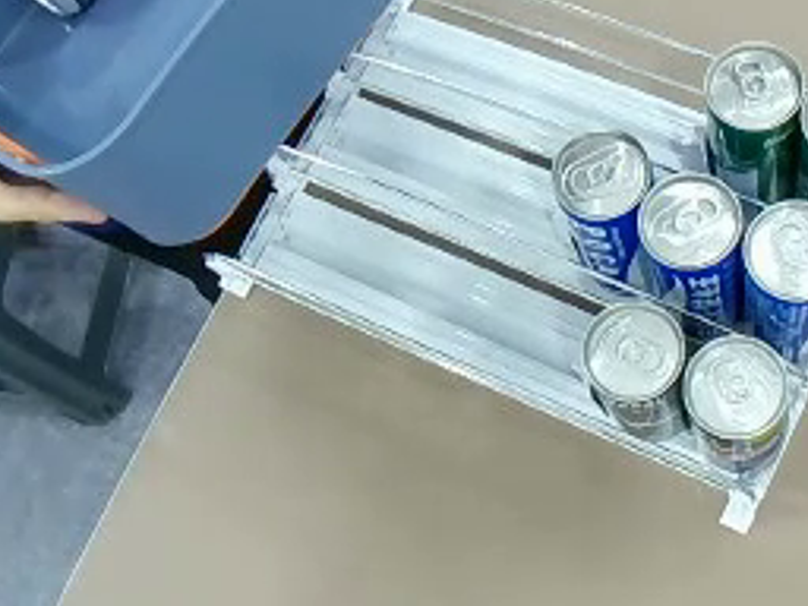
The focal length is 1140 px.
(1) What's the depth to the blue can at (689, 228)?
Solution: About 0.551 metres.
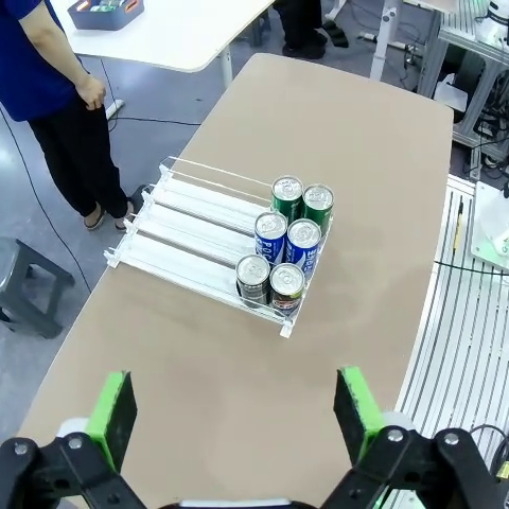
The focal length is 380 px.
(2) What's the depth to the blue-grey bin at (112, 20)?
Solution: About 1.140 metres.
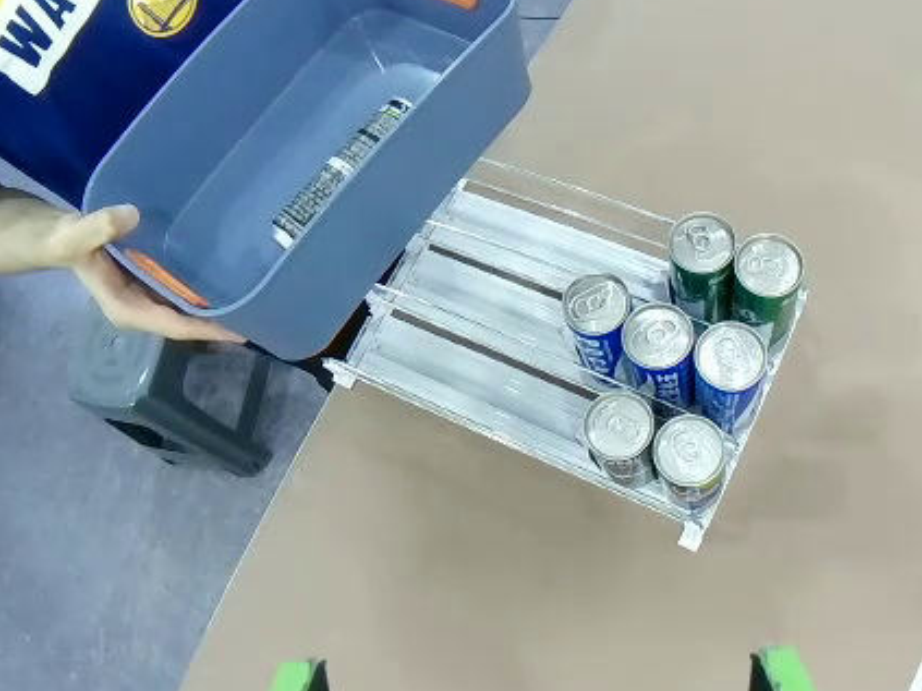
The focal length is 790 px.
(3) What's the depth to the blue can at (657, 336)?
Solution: About 0.551 metres.
